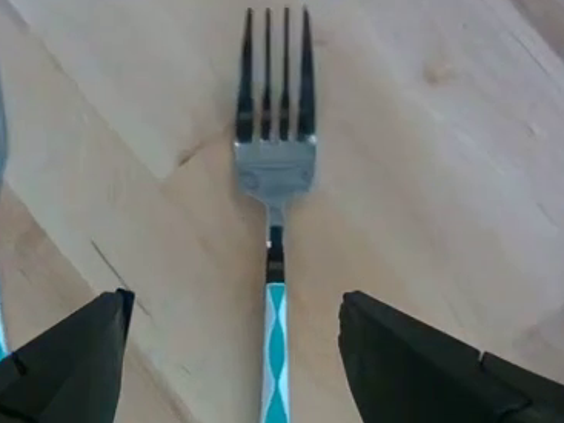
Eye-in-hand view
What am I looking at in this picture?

It's a view looking down at a metal fork with a teal and white handle on light wood, with black gripper fingers at the lower corners and a sliver of another object at the left edge.

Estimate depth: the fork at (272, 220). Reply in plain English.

The distance between the camera and the fork at (272, 220) comes out to 18.2 cm.

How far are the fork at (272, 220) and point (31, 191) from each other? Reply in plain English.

As the crow flies, the fork at (272, 220) to point (31, 191) is 9.2 cm.

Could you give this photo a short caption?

A fork with a patterned handle lies on a pale wooden surface between two dark gripper fingers.

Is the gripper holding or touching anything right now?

No, its fingers are open and nothing is held between them.

